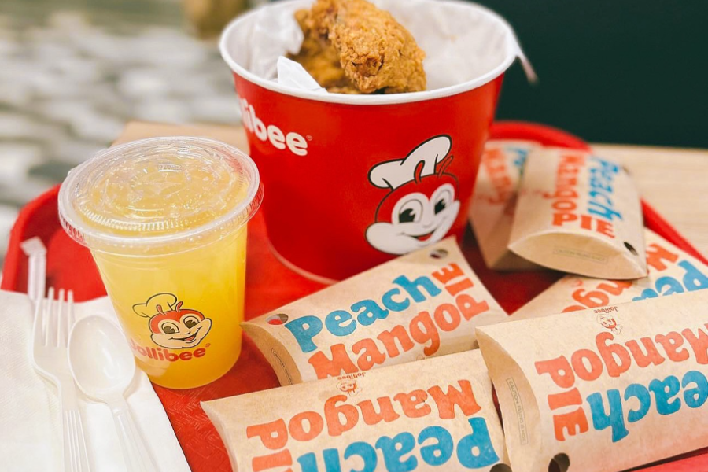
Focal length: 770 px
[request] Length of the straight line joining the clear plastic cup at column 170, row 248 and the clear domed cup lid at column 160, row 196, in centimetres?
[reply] 3.0
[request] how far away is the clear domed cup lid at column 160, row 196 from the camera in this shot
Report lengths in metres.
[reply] 0.357
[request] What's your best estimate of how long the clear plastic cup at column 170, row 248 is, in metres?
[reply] 0.118
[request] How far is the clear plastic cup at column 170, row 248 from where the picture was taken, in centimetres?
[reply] 34.1
